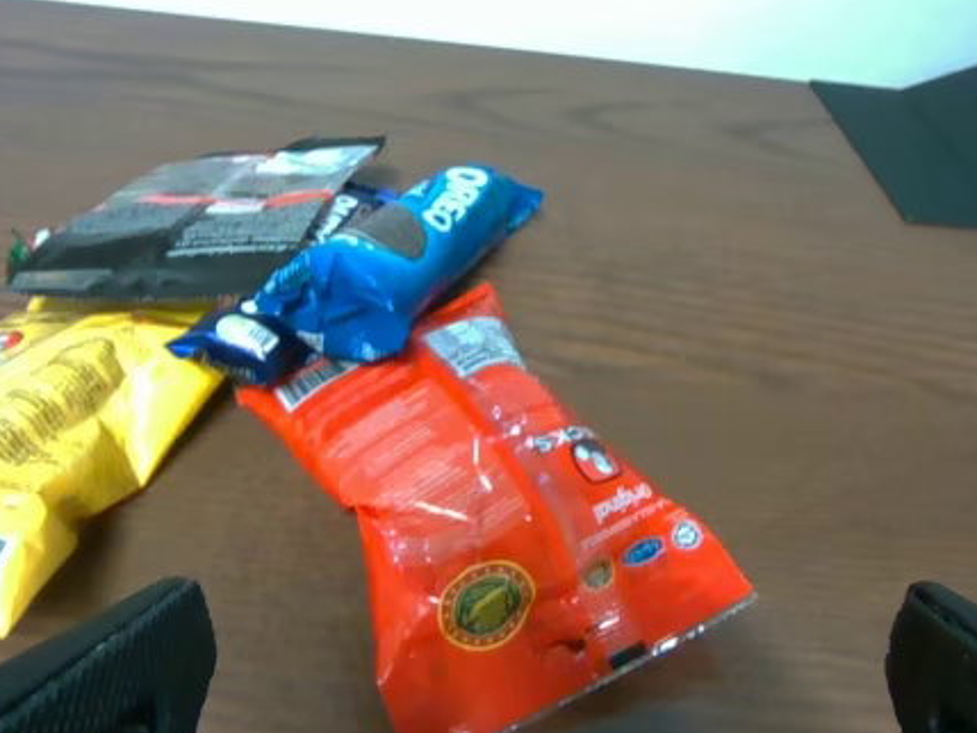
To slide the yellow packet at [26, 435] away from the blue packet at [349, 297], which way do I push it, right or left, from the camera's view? left
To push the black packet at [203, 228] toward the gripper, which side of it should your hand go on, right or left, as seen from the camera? left
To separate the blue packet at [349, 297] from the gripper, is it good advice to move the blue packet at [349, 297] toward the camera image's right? no
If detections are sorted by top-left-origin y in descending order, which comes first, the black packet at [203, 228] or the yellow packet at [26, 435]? the yellow packet
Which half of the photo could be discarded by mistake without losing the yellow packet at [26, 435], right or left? right
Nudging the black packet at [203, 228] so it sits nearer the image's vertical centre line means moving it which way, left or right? right
